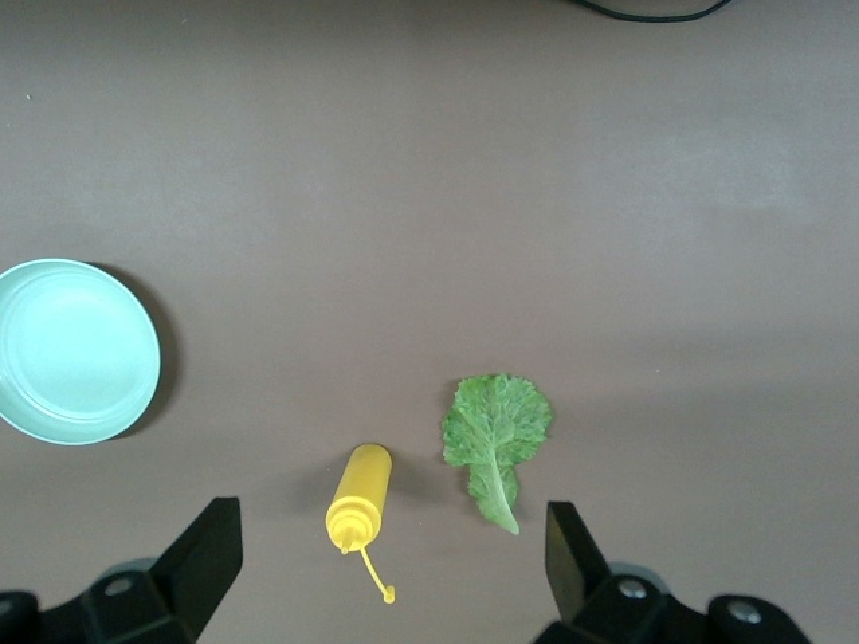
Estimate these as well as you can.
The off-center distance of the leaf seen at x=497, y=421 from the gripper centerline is 3 inches right.
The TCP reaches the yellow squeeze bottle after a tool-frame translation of 2 inches left, 5 inches down and 10 inches forward.
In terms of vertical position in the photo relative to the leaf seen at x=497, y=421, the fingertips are further down.
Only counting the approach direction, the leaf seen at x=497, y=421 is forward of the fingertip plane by 15 inches.
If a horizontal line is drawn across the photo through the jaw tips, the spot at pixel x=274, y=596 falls below it.
